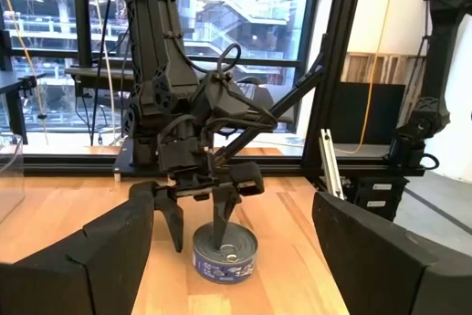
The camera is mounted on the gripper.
Depth-wise, along the approach, the can at (224, 258) lies in front of the fingers by 0.211 m.
The gripper's vertical error to the can at (224, 258), expressed in its own frame, is 0.199 m down.
